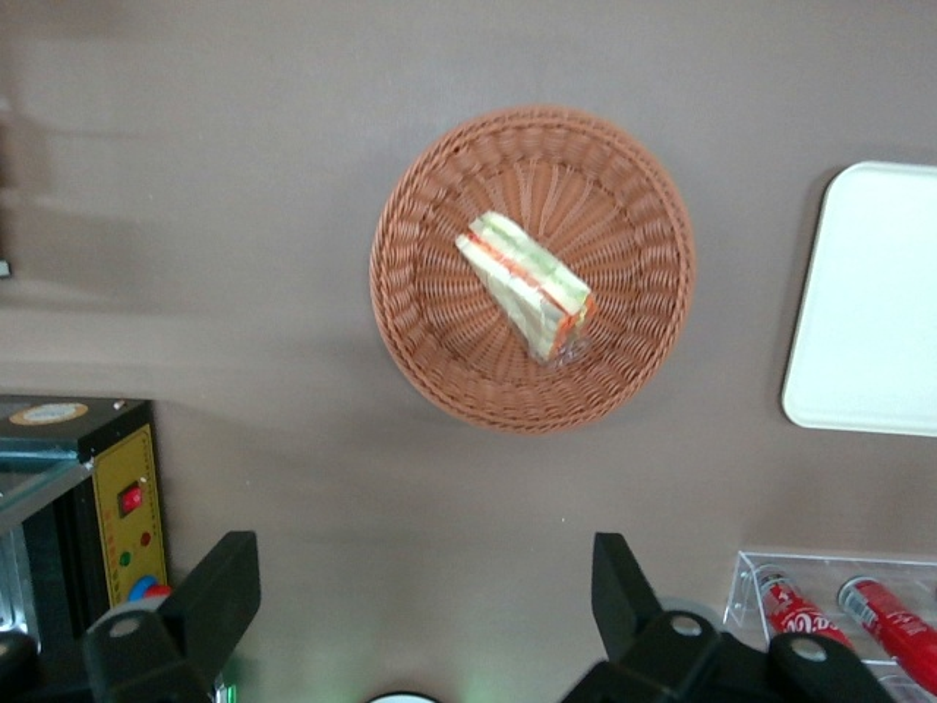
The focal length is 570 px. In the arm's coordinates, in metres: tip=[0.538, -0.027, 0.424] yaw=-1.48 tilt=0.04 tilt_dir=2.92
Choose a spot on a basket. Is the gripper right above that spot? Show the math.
Basket: at (441, 341)
Where the gripper would land: (463, 326)
Error right in the image ~ -0.021 m
Error up in the image ~ -0.015 m
Image right, in the arm's axes = (cos(yaw), sin(yaw)) = (cos(-1.48), sin(-1.48)) = (0.091, -0.996)
Image up, in the arm's axes = (-sin(yaw), cos(yaw)) = (0.996, 0.091)
Move = error right * image right + error up * image up = -0.021 * (0.091, -0.996) + (-0.015) * (0.996, 0.091) = (-0.017, 0.020) m
Target = tip + move = (0.538, -0.027) + (-0.017, 0.020) = (0.521, -0.007) m
Length of the move = sqrt((-0.017)**2 + 0.020**2) = 0.026 m
Lined up (within 0.02 m)? 0.026 >= 0.02, so no
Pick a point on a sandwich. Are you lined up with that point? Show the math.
Sandwich: at (527, 286)
Where the gripper would land: (463, 326)
Error right in the image ~ 0.056 m
Error up in the image ~ 0.046 m
Image right, in the arm's axes = (cos(yaw), sin(yaw)) = (cos(-1.48), sin(-1.48)) = (0.091, -0.996)
Image up, in the arm's axes = (-sin(yaw), cos(yaw)) = (0.996, 0.091)
Move = error right * image right + error up * image up = 0.056 * (0.091, -0.996) + 0.046 * (0.996, 0.091) = (0.051, -0.052) m
Target = tip + move = (0.538, -0.027) + (0.051, -0.052) = (0.589, -0.079) m
Length of the move = sqrt(0.051**2 + (-0.052)**2) = 0.073 m
Lined up (within 0.02 m)? 0.073 >= 0.02, so no
